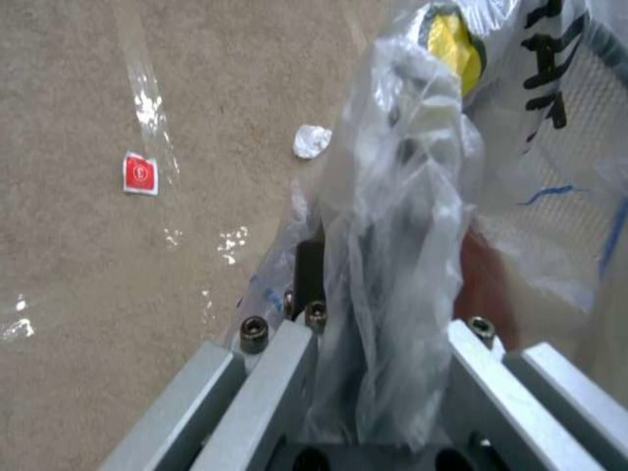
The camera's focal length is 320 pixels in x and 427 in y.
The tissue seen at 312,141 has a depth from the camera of 64 centimetres.
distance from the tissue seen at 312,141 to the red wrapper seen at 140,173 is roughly 31 centimetres
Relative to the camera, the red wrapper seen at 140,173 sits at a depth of 49 centimetres.
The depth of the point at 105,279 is 43 centimetres.
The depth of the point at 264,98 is 64 centimetres.
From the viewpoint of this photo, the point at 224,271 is 50 centimetres away.
